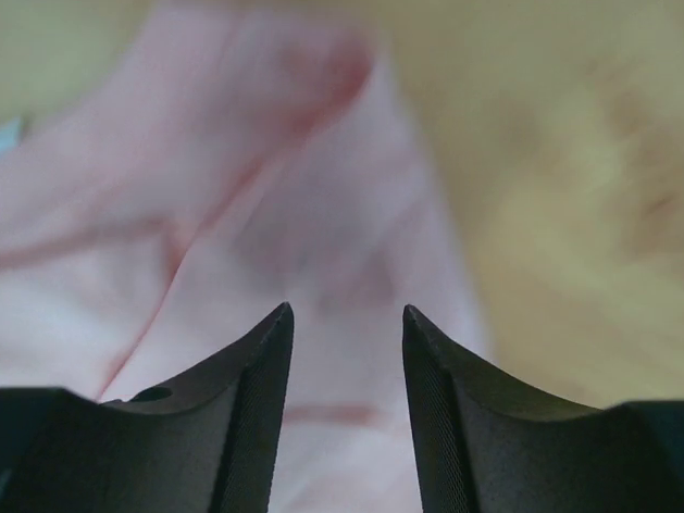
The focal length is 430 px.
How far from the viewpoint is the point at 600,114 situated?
0.566 feet

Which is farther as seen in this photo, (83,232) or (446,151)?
(446,151)

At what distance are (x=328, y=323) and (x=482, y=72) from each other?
0.373 ft

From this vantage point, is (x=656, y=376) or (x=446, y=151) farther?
(x=656, y=376)

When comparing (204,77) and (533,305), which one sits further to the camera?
(533,305)

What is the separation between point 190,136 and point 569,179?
15.5 centimetres

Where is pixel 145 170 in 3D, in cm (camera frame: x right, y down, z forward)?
(-6.2, -2.7, 13.5)

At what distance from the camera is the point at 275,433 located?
118mm

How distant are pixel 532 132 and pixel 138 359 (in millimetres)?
178

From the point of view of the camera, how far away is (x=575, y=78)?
0.533 feet

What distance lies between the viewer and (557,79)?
16.0cm

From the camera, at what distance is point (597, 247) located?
0.206 m

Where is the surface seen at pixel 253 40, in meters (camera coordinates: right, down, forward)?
(-0.026, -0.065, 0.127)

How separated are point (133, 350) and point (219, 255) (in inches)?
1.98

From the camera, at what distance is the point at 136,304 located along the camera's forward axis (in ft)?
0.503

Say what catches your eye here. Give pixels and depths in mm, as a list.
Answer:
- pink cloth (212,190): 143 mm

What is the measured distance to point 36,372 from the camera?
6.07 inches

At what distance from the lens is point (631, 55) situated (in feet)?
0.541
